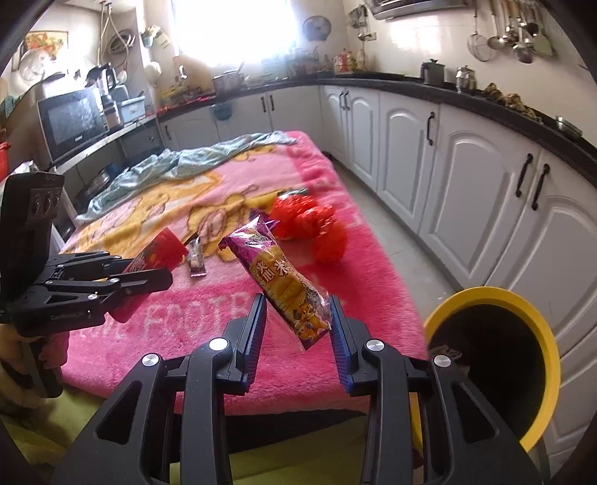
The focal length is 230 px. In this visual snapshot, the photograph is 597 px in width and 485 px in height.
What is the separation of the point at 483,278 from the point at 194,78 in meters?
2.458

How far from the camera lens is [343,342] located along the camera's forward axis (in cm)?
8.4

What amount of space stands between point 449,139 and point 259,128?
1.392m

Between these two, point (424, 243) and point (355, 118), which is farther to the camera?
point (355, 118)

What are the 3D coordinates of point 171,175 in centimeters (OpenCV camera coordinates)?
(-35.8, -19.9, 56.6)

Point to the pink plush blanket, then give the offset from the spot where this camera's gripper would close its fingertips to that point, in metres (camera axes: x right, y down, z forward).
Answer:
(209, 328), offset (-0.095, 0.054, 0.094)

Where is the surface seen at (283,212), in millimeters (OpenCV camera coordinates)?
(-16, -41, 288)

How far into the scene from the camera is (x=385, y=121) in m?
0.911

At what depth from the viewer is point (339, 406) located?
0.582 feet

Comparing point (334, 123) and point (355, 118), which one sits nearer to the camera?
point (355, 118)

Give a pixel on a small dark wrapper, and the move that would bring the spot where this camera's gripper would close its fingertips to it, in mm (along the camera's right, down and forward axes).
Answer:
(197, 257), offset (-139, -19, 169)

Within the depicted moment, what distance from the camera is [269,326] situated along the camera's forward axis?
22.0 centimetres

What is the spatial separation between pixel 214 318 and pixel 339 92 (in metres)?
1.510

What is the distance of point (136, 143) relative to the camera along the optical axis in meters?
1.356

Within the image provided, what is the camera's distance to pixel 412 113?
2.333 ft

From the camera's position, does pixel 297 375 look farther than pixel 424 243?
No

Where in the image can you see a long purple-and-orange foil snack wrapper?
(280, 276)

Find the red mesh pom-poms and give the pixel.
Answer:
(321,228)

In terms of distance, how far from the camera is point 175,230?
37.2 cm

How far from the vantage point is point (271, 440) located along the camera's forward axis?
0.551ft

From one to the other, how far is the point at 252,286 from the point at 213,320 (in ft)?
0.199
